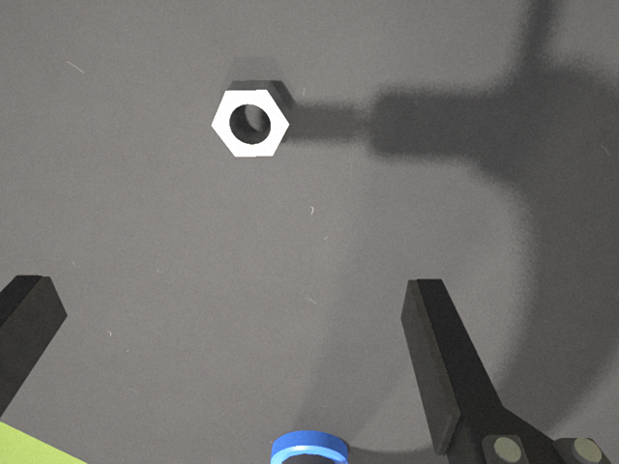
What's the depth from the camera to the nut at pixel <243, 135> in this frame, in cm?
24.6

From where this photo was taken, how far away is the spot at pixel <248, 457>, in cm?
50.2

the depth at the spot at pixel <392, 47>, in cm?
22.6

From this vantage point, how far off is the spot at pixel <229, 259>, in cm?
31.8

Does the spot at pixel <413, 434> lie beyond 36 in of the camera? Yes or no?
no

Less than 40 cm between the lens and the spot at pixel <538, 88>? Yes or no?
yes

